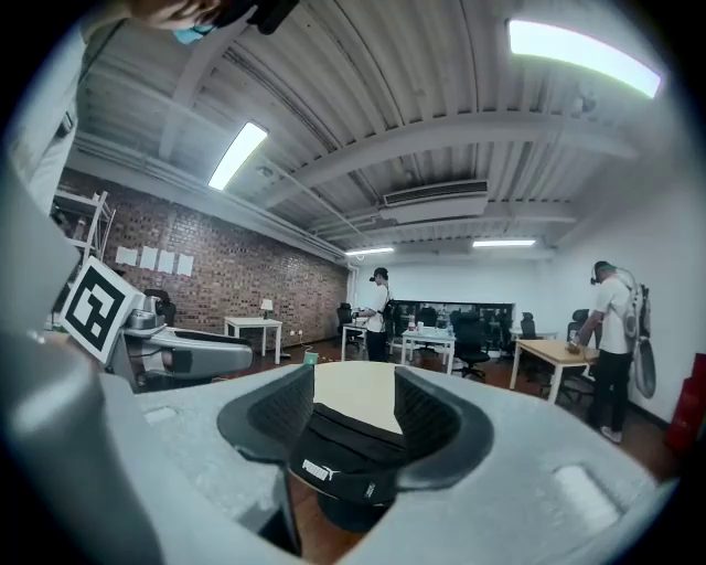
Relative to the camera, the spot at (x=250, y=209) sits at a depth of eight feet.
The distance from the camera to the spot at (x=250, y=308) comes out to nine feet.
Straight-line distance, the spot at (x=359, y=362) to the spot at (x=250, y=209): nine feet.
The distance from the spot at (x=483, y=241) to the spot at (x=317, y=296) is thirteen feet.
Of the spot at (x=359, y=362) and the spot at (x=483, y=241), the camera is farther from the spot at (x=483, y=241).
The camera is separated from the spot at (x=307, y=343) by thirteen feet.
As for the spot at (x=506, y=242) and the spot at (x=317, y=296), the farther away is the spot at (x=317, y=296).
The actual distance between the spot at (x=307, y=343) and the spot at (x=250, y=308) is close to six feet.
